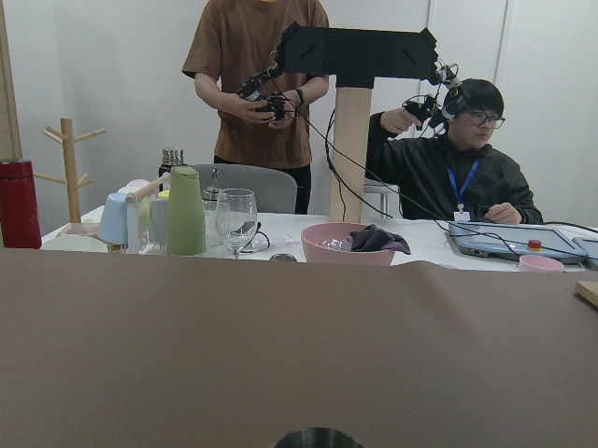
Tell me the distance between the camera and the spot at pixel column 443, row 170.
1533 mm
Do you think the spot at pixel column 72, row 168 or the spot at pixel column 397, row 346 is closer to the camera?
The spot at pixel column 397, row 346
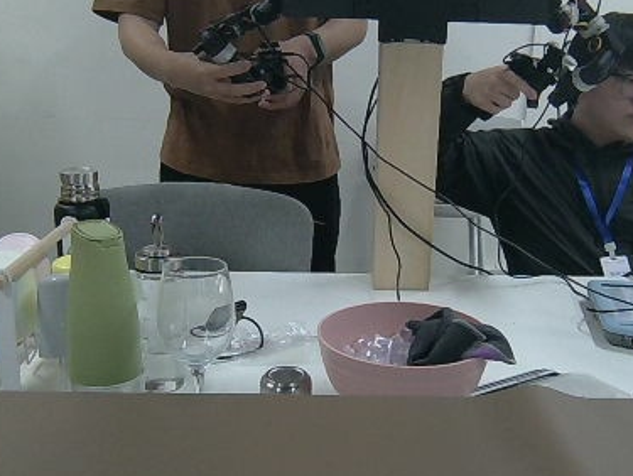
Tell me the distance between the camera and the spot at pixel column 61, row 110.
2551 mm
Do you think the spot at pixel column 245, row 95 or the spot at pixel column 198, row 453 is closer to the camera?
The spot at pixel column 198, row 453
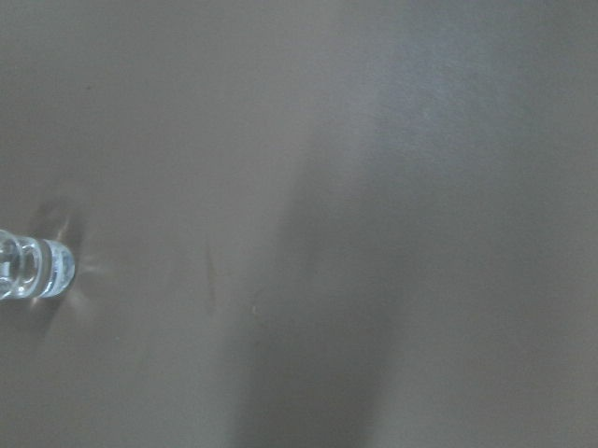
Tell me the distance between the camera and the spot at pixel column 441, row 419.
298 mm
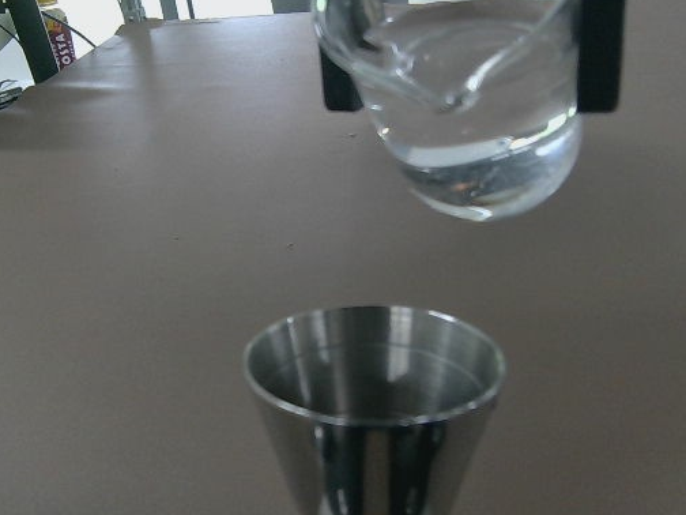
Tell me the distance between the camera and the spot at pixel column 660, row 164.
556 mm
